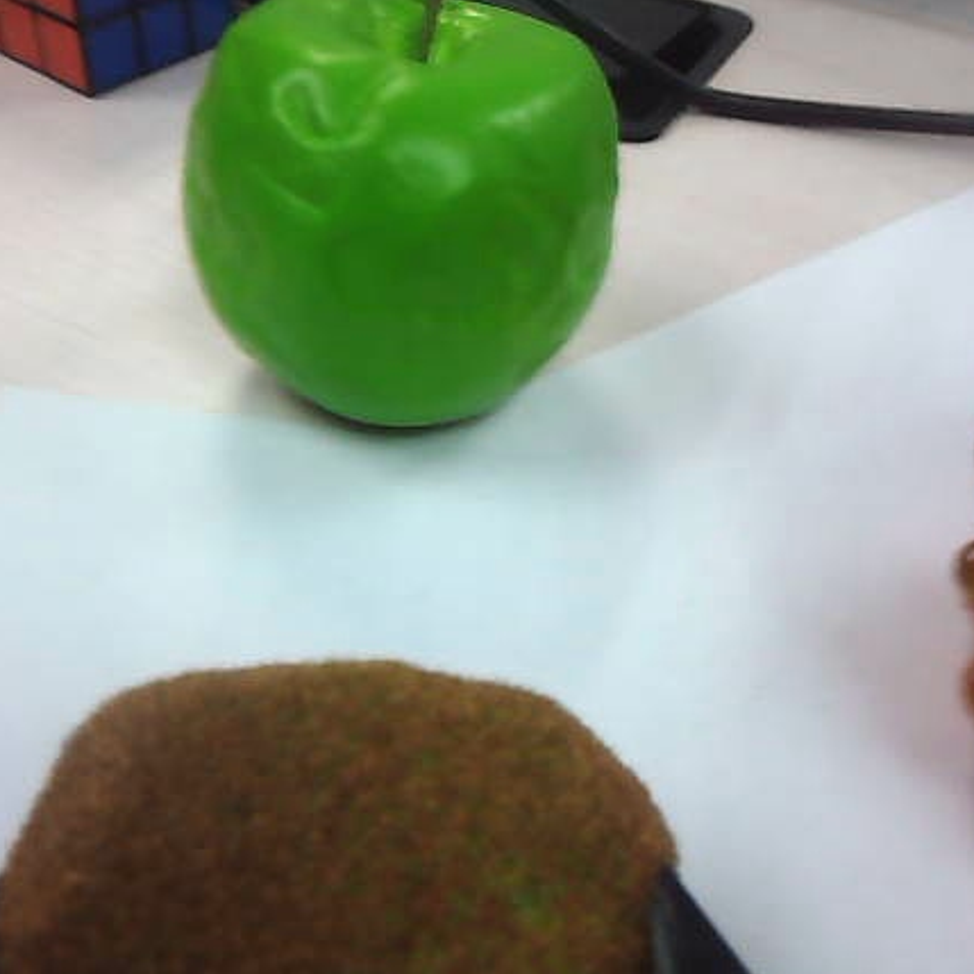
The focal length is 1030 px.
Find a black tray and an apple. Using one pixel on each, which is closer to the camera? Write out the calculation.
Black tray: pixel (691, 32), depth ≈ 34.0 cm
Apple: pixel (405, 157), depth ≈ 15.3 cm
Comparison: 15.3 < 34.0
Closer: apple
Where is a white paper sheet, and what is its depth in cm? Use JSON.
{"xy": [698, 541], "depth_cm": 18.6}
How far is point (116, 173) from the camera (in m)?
0.263
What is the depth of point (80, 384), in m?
0.206
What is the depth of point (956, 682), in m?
0.168
